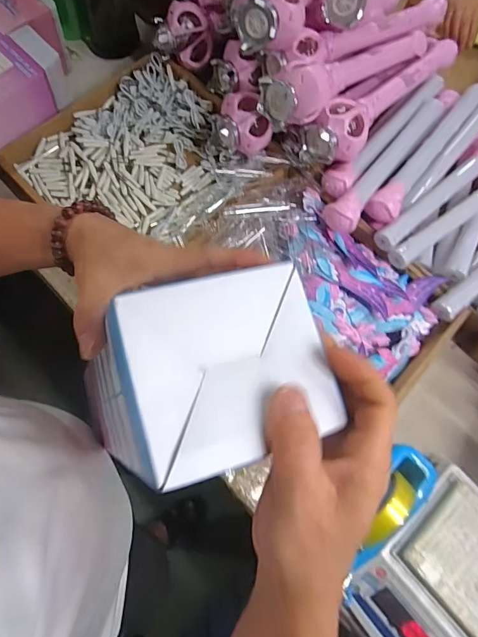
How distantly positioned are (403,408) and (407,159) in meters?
0.411

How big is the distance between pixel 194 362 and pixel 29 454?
18.5 cm

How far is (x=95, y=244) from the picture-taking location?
26.5cm

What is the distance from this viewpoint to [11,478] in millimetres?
282

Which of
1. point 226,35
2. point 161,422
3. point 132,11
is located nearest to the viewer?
point 161,422

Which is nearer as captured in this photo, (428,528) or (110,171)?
(428,528)

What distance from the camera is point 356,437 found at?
0.227 meters

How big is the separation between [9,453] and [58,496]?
0.164 ft

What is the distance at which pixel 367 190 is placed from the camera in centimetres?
67.2

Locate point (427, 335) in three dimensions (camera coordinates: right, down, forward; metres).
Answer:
(0.285, 0.020, 0.670)

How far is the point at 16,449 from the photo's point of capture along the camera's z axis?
0.302m

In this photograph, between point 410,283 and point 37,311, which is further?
point 37,311

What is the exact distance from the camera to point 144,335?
20.6cm

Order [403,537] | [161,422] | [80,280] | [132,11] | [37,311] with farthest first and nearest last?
[37,311]
[132,11]
[403,537]
[80,280]
[161,422]

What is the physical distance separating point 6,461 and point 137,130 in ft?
2.056

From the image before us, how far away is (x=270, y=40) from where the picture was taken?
0.565 m

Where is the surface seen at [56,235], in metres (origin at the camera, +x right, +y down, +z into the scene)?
(-0.134, -0.061, 0.278)

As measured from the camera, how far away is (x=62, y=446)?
1.142ft

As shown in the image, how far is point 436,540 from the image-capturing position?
0.547 meters

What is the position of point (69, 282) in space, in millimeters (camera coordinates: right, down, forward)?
(-280, -61, 634)

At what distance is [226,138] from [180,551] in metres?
1.072

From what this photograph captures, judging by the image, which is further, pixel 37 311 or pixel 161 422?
pixel 37 311

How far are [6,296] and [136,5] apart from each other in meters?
0.809
